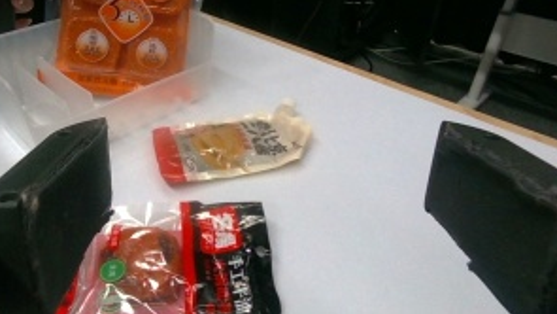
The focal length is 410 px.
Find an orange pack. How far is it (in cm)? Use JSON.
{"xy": [123, 31], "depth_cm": 47.7}
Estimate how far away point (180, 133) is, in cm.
41.7
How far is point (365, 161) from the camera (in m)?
0.410
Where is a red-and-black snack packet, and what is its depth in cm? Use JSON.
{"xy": [233, 305], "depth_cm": 26.7}
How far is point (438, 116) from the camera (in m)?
0.480
